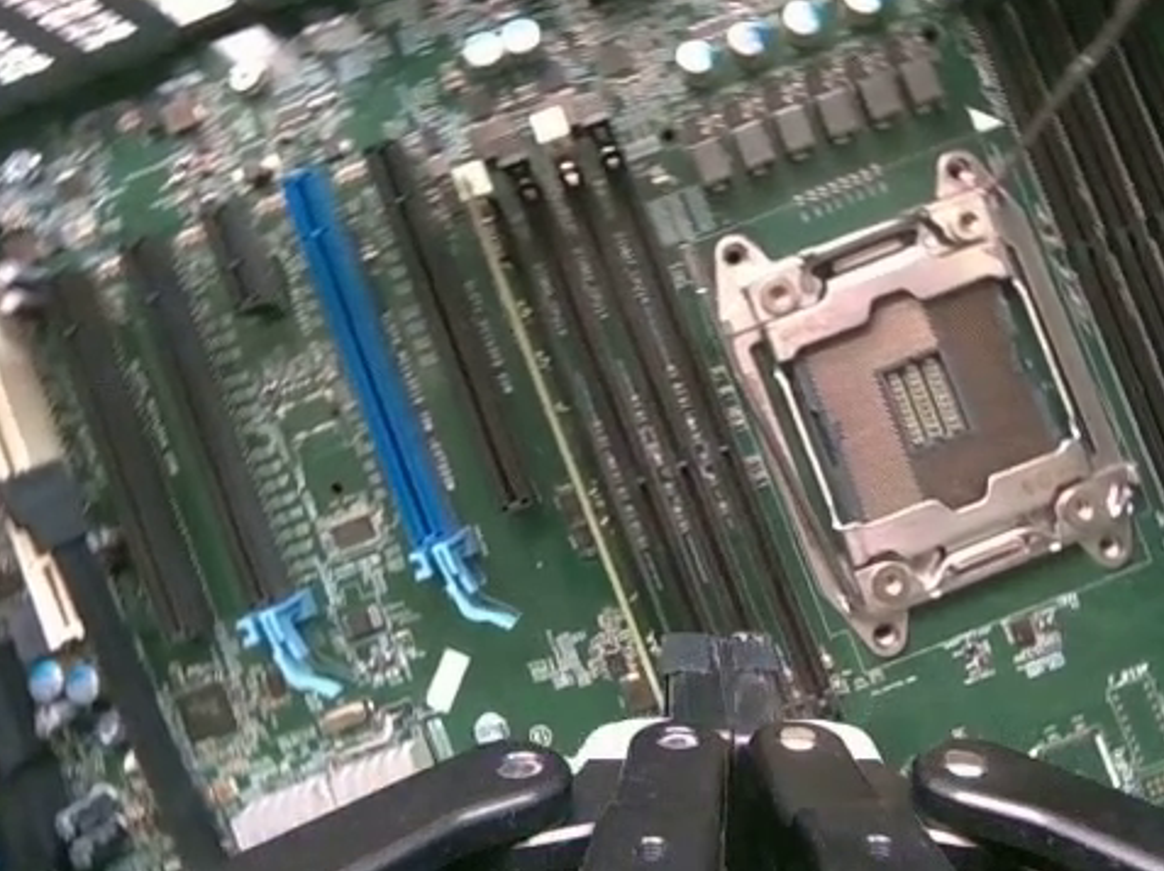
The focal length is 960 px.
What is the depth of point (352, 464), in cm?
22.5
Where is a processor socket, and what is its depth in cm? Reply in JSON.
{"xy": [911, 364], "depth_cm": 22.1}
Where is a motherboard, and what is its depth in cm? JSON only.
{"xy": [542, 308], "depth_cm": 22.4}
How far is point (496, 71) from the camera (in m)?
0.227
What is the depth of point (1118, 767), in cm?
21.9
